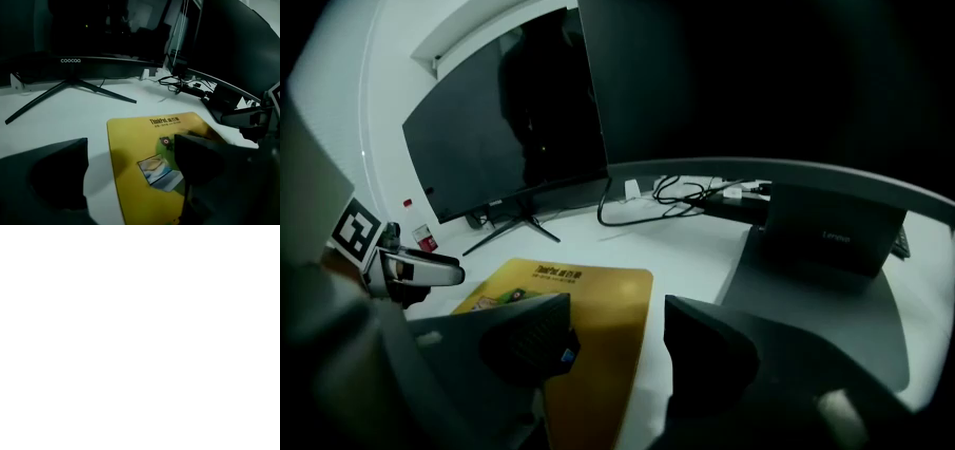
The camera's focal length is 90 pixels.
How far is the point at (60,141) from me, looking through this camera?
0.126 m
Would you say the point at (188,132) or the point at (114,68) is farther from the camera?
The point at (114,68)
Compare the depth of the point at (162,9) and the point at (166,53). Which is farther?
The point at (166,53)
Roughly how far is the point at (188,132) from the point at (157,111) in the actual scene?
0.098 m
camera to the point at (157,111) distance pls
0.271 m
Give me the range from the camera to the point at (212,126).
0.267 m
